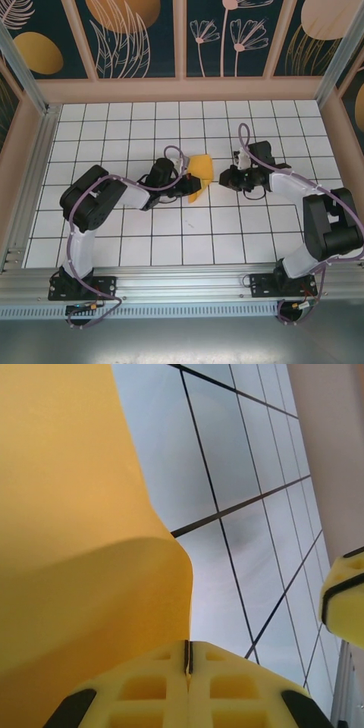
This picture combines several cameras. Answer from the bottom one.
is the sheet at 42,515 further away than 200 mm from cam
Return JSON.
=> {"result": false}
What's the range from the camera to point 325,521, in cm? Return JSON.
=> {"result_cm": 55.0}
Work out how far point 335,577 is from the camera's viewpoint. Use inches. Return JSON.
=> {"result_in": 5.0}
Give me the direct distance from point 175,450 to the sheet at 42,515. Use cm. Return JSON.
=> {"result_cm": 9.7}
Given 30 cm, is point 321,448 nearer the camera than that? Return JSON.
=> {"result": false}
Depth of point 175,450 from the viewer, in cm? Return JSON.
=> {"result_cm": 17.5}
